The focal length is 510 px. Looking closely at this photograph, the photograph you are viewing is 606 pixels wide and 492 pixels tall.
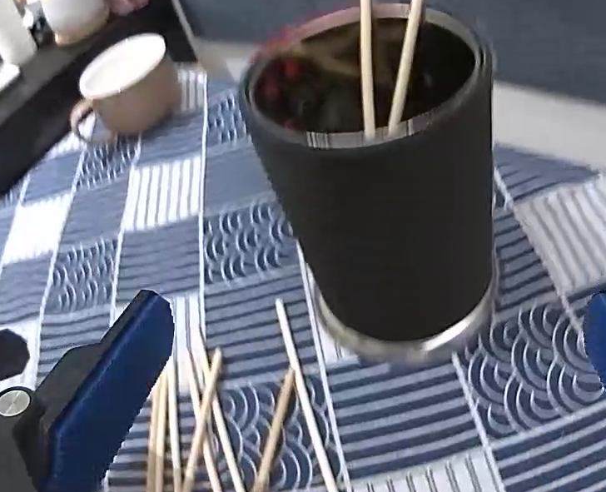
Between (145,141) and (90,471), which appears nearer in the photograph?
(90,471)

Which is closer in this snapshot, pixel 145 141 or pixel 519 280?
pixel 519 280

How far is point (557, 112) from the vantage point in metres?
0.37

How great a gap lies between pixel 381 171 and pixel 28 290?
1.188 ft

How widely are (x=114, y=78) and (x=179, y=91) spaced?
71 millimetres

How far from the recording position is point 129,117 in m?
0.48

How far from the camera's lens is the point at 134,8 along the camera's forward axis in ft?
1.87

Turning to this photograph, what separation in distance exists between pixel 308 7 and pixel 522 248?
1.029 ft

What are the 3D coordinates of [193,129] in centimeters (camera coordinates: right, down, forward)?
(-10.8, -11.0, 48.5)

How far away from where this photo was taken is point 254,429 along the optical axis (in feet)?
0.94

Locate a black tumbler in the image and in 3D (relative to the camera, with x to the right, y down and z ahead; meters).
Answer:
(390, 205), at (0.033, -0.015, 0.193)

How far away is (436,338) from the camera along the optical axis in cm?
28.2

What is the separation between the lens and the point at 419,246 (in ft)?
0.71

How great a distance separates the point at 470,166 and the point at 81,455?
0.561 feet

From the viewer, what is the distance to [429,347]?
28.3cm

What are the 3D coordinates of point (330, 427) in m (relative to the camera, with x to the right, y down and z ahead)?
(0.013, 0.103, 0.276)

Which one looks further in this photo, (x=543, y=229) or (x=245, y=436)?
(x=543, y=229)

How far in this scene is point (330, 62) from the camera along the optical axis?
240 millimetres
